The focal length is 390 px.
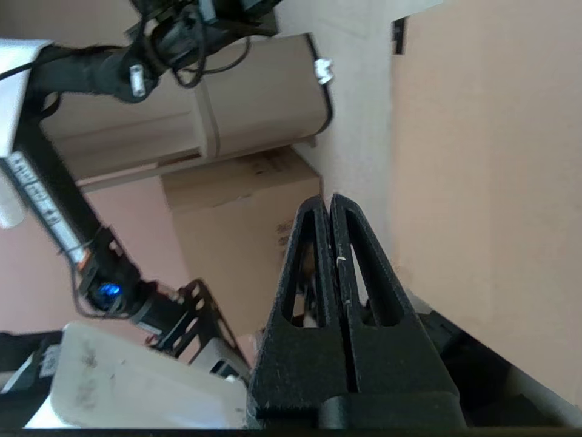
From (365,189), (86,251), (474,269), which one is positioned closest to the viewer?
(474,269)

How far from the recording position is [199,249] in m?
1.103

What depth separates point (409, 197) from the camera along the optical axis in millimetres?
460

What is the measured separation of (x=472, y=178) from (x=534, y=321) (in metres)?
0.134

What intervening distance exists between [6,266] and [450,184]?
1281mm

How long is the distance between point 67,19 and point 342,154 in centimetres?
73.0

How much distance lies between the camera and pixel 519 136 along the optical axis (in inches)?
12.05

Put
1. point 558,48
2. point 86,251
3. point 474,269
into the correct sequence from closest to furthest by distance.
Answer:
point 558,48 < point 474,269 < point 86,251

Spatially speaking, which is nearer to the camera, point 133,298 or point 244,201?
point 133,298

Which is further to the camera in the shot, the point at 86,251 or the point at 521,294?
the point at 86,251

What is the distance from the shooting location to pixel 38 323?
50.08 inches

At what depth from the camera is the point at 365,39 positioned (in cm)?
70.4

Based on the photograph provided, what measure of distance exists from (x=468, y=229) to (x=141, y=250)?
1.040 metres

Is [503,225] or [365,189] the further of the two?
[365,189]

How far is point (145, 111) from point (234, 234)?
1.359 feet

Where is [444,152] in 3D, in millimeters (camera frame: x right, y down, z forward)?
(155, -67, 391)

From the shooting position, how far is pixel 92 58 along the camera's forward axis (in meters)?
0.474

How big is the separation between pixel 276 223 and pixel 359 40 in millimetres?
569

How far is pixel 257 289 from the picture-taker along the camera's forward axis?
49.25 inches

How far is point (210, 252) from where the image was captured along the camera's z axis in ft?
3.678

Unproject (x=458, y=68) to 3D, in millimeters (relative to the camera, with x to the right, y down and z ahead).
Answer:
(153, -138, 356)

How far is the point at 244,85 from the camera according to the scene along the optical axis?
0.872 meters

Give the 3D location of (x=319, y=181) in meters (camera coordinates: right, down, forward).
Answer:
(0.079, -0.107, 1.124)
